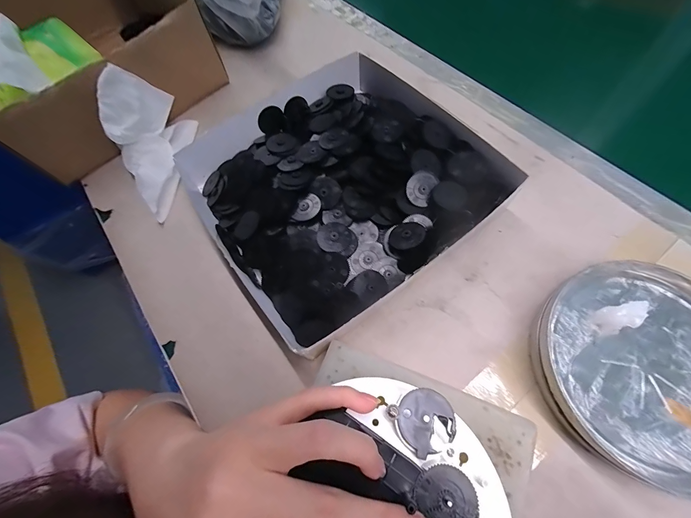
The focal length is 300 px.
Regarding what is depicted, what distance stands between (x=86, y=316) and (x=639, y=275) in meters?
1.935

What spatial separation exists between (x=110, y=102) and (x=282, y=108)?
0.463 ft

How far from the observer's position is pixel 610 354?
191 mm

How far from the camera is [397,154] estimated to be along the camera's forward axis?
24.5cm

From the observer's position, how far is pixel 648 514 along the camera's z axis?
0.549 feet

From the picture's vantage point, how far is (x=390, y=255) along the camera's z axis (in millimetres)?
231

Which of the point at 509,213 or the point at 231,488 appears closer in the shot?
the point at 231,488

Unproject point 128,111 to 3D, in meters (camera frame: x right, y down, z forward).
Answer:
(-0.186, -0.127, 0.257)

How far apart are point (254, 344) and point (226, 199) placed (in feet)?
0.421

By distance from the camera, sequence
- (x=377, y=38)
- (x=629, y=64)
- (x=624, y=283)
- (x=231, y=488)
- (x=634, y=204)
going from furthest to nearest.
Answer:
(x=629, y=64), (x=377, y=38), (x=634, y=204), (x=624, y=283), (x=231, y=488)

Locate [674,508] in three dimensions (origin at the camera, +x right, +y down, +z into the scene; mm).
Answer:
(183, 139, 167)

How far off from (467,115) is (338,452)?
0.291 m

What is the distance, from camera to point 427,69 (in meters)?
0.326

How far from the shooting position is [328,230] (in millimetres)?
240

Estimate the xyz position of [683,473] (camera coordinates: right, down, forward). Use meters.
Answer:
(0.186, 0.118, 0.165)

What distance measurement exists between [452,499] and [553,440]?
94 millimetres

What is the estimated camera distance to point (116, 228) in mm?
283

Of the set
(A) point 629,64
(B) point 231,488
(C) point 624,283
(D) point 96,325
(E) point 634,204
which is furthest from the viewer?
(D) point 96,325

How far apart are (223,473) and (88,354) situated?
78.28 inches

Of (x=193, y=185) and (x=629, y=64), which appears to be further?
(x=629, y=64)

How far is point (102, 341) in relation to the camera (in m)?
1.518

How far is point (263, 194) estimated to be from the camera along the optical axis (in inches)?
9.75

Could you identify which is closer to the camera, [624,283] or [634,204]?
[624,283]
